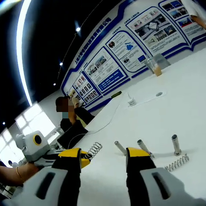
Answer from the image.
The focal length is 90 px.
The point at <27, 123> has a depth from the camera of 3.21 m.
The distance between the camera and the pin seen at <175, 145> comes out to 0.11 m.
Looking at the point at <46, 123> and the point at <110, 150>, the camera sits closer to the point at <110, 150>.
Straight-line distance, the pin seen at <175, 145> to the point at <108, 58>: 2.53 m.
From the viewpoint of this photo, the point at <54, 118> is 4.18 m away.
In camera coordinates, the point at <164, 79> has a depth of 0.52 m.
